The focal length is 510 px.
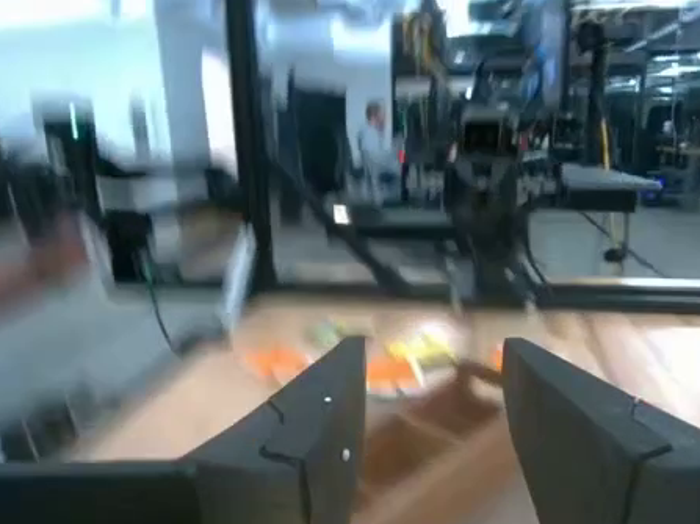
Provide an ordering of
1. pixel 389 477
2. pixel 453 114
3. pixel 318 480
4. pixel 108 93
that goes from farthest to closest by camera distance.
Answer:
1. pixel 108 93
2. pixel 453 114
3. pixel 389 477
4. pixel 318 480

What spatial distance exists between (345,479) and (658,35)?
536.0 cm

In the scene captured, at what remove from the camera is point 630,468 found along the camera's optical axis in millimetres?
58

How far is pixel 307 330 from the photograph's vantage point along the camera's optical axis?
67.3cm

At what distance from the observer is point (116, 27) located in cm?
343.5

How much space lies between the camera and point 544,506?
0.271 feet

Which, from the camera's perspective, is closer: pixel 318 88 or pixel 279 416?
pixel 279 416

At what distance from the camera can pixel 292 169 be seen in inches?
30.32

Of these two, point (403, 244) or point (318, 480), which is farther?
point (403, 244)

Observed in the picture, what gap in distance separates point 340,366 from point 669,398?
20.05 inches

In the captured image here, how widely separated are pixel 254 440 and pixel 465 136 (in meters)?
0.57

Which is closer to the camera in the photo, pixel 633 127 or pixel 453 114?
pixel 453 114

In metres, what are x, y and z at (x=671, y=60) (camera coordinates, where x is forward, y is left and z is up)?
(4.270, -2.836, 1.788)

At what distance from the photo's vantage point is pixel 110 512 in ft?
0.12

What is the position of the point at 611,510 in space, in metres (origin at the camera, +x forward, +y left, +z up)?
(0.062, -0.034, -0.032)

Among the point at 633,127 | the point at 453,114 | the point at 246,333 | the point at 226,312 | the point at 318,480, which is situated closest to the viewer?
the point at 318,480

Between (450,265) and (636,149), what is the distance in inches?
181.48

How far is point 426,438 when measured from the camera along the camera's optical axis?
0.35 meters

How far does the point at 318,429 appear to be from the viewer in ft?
0.21

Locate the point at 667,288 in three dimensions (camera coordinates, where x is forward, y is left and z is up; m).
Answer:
(0.739, -0.489, -0.041)

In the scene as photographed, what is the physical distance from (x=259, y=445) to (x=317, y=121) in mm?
3699

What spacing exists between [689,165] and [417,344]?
5.05 metres

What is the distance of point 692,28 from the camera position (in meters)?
4.18
